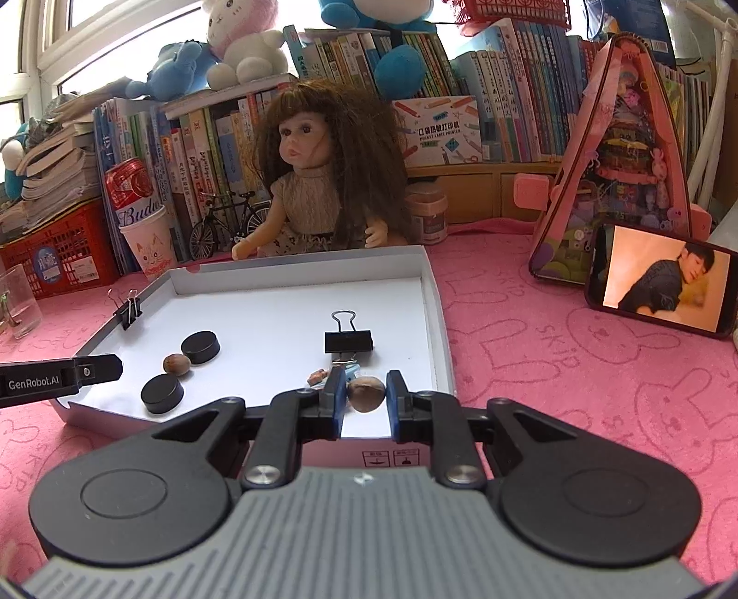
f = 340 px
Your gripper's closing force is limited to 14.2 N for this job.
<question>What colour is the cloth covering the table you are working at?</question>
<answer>Pink</answer>
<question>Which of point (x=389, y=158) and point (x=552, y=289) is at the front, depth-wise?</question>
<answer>Point (x=552, y=289).</answer>
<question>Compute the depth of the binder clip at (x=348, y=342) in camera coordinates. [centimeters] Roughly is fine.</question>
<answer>24 cm.</answer>
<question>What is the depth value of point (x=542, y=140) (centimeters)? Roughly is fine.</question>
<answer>44 cm.</answer>
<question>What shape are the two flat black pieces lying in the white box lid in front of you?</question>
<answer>Round, like discs</answer>
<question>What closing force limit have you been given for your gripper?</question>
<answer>My gripper's closing force is limited to 14.2 N.</answer>
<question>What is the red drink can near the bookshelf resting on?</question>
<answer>A paper cup</answer>
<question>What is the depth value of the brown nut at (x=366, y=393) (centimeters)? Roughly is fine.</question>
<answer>13 cm.</answer>
